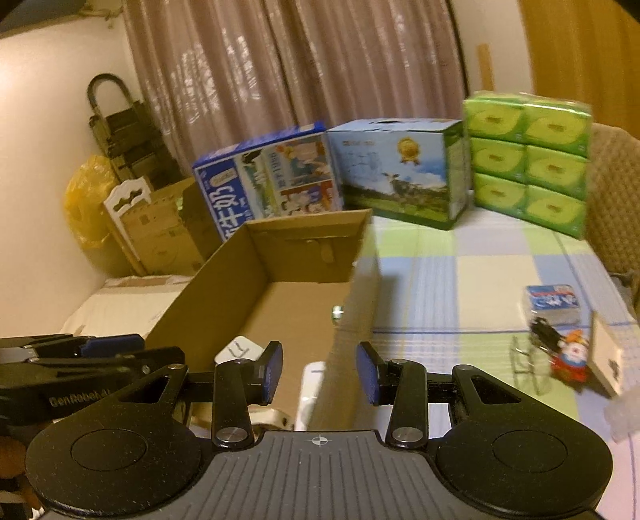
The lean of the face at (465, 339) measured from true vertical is 90°.
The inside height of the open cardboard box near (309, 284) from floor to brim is 4.9 inches.
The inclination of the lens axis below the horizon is 32°.
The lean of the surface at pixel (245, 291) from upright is 1°.
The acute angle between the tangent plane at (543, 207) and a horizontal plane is 90°.
